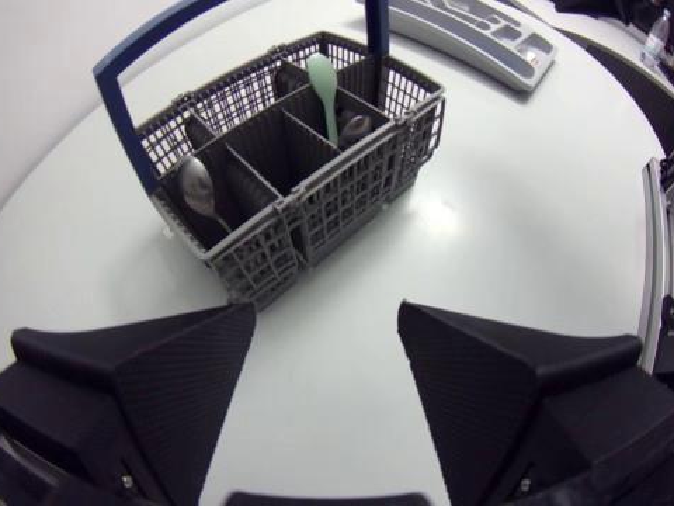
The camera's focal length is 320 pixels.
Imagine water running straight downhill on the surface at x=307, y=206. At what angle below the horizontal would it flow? about 90 deg
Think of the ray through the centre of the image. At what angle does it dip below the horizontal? about 64 deg
